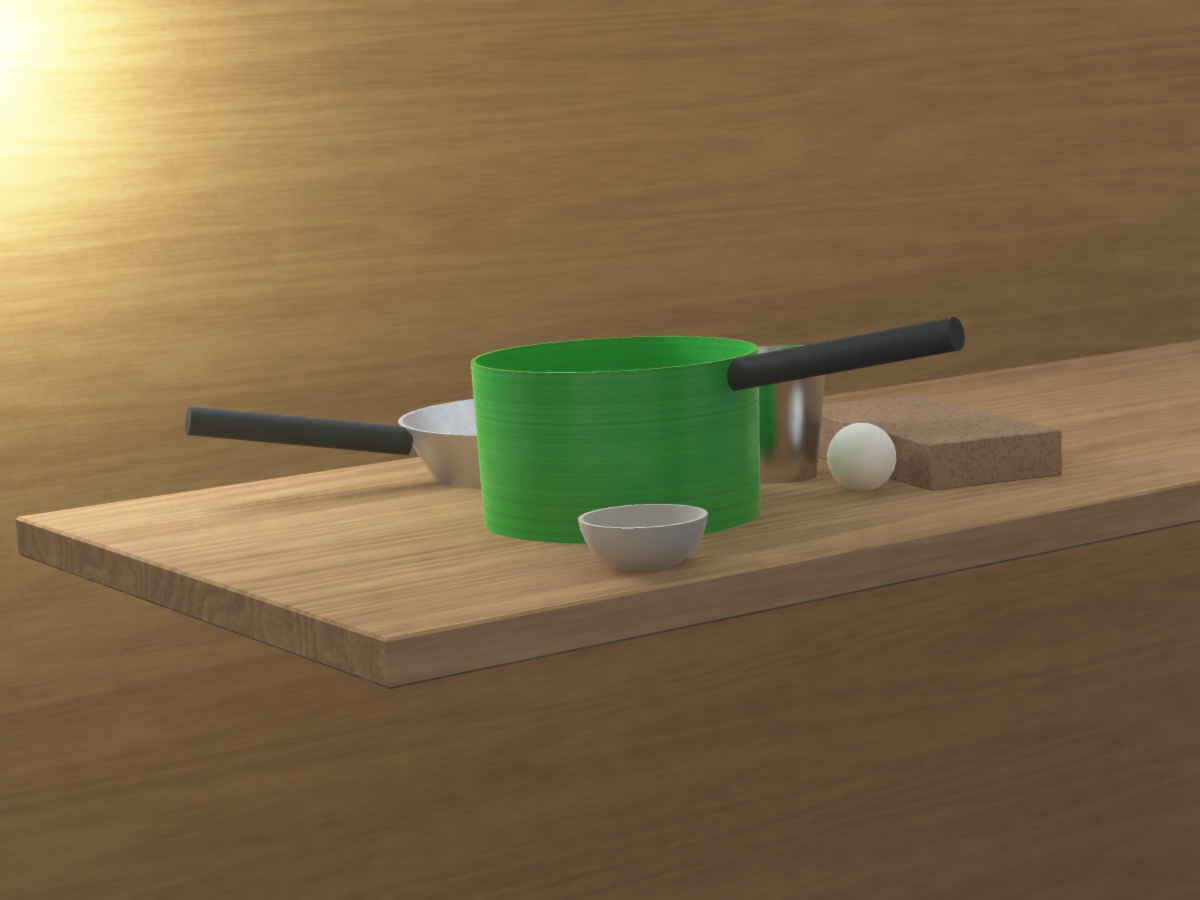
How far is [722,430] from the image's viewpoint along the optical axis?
1.687 m

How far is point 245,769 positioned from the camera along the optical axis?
2247 mm

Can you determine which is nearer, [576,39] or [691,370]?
[691,370]

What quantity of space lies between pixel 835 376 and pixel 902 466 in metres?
0.750

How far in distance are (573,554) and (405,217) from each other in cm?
71.8

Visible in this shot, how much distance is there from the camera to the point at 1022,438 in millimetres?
1826

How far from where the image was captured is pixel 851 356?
1628 mm

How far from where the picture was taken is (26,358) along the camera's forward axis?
209.3 centimetres

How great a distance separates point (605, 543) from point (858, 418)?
438mm

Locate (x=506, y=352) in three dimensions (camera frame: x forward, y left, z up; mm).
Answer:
(1807, 67, 70)

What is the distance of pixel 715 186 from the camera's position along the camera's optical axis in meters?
2.475

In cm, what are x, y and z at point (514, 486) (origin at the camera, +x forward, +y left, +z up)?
(169.6, 5.8, -2.5)

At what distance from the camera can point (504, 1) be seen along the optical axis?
91.27 inches

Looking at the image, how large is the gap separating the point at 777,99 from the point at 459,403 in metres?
0.615

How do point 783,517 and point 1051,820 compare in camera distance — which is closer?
point 783,517

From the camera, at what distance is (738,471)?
1705 mm

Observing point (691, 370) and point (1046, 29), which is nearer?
point (691, 370)

